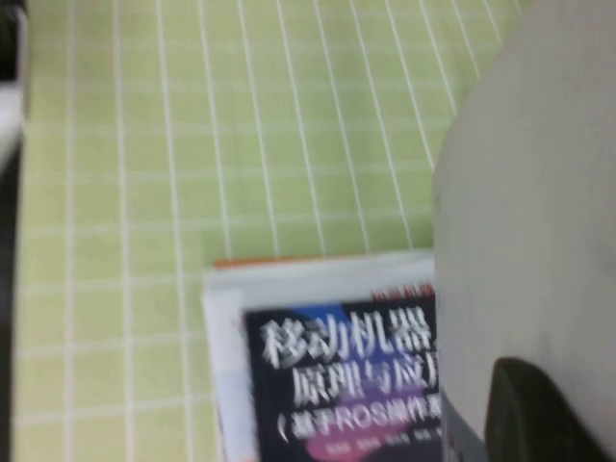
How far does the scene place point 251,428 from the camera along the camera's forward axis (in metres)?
0.36

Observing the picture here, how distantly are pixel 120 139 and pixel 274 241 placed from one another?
15.8 centimetres

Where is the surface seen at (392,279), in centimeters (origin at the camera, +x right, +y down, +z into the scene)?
(6.8, 3.1, 43.2)

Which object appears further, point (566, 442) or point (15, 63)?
point (15, 63)

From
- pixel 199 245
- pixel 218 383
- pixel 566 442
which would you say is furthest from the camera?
pixel 199 245

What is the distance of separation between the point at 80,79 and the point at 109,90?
2.7 centimetres

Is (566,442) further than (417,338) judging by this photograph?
No

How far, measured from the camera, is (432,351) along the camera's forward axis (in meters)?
0.41

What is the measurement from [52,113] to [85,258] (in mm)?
137

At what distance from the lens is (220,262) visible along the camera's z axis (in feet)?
1.51

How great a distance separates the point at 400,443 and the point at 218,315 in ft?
0.48

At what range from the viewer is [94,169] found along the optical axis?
48.2cm

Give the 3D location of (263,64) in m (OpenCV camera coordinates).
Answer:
(-0.036, -0.169, 0.564)

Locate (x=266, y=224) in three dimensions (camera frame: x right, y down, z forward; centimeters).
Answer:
(-2.9, -1.1, 49.0)

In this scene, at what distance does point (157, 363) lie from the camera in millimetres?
424

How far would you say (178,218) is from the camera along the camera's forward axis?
47.8 cm

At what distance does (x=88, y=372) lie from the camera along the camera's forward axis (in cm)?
41.7

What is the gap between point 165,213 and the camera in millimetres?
478

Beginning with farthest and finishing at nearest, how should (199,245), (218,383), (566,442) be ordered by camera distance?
(199,245) > (218,383) > (566,442)

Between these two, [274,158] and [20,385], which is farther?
[274,158]

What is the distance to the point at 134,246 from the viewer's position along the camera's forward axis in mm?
462

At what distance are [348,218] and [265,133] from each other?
4.33 inches
